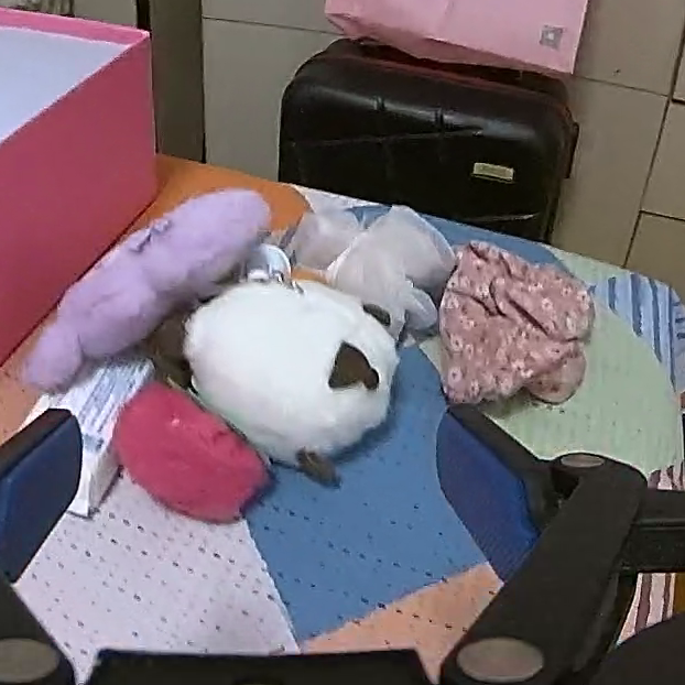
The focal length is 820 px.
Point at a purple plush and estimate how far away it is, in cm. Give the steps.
Location: (149, 271)
Edge pixels: (22, 366), (264, 201)
Apparent size = sqrt((264 - 22)^2 + (366 - 201)^2) = 293 px
Real size: about 12.4 cm
Distance from the camera = focal length * real size / apparent size = 820 * 12.4 / 293 = 34.7 cm
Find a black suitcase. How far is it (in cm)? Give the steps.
Location: (424, 139)
Edge pixels: (282, 93), (573, 163)
Apparent size = sqrt((573 - 282)^2 + (163 - 93)^2) = 299 px
Real size: about 36.6 cm
Distance from the camera = focal length * real size / apparent size = 820 * 36.6 / 299 = 100.4 cm
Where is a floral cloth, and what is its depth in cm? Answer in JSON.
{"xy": [512, 321], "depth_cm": 37.3}
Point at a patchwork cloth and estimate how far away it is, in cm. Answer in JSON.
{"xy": [600, 414], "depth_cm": 36.4}
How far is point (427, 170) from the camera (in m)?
0.955
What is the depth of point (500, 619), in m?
0.062
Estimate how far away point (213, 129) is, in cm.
131.1
